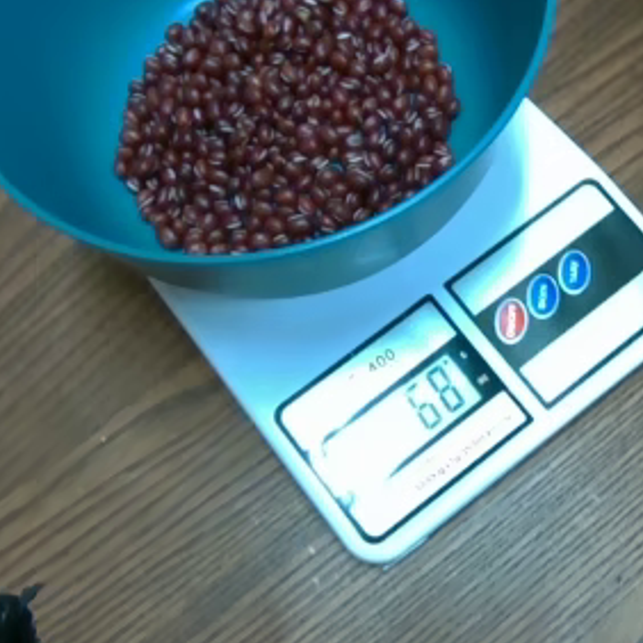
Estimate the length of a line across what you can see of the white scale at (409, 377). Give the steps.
True size ≈ 15.1 cm
Opposite edges: (263, 432), (606, 175)
Size in the image = √((606 - 263)² + (432 - 175)²) = 429 px
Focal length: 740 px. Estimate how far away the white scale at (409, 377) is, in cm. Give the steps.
Distance = focal length × true size / size in the image = 740 × 15.1 / 429 = 26.0 cm
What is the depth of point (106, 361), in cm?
27.9
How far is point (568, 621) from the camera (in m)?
0.240
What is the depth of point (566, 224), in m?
0.262
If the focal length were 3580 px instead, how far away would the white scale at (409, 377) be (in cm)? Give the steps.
Distance = focal length × true size / size in the image = 3580 × 15.1 / 429 = 126.0 cm
